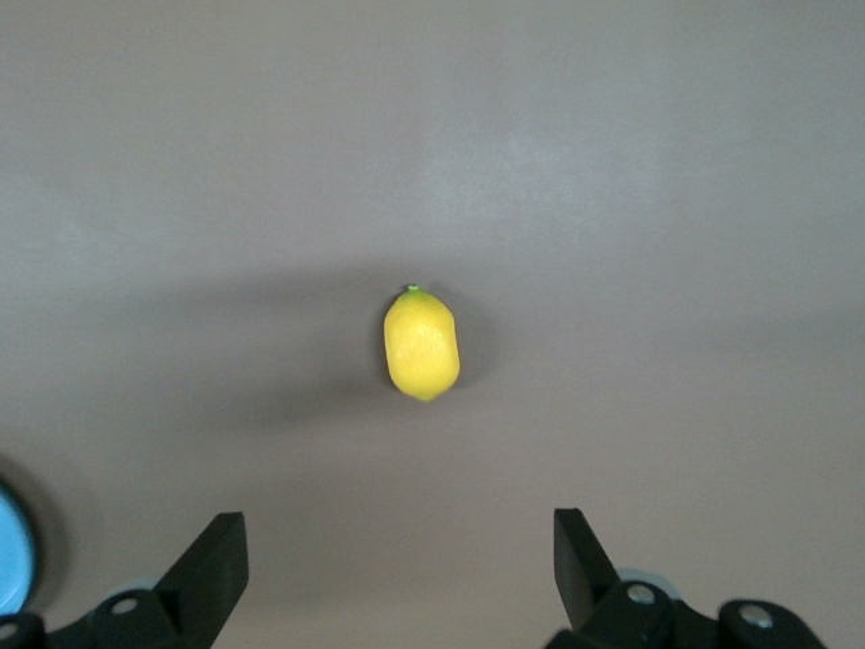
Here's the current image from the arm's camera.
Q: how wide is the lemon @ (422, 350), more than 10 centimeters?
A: Nope
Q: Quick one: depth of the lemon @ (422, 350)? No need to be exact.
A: 40 centimeters, roughly.
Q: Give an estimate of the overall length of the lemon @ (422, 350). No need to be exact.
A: Looks like 9 centimeters.
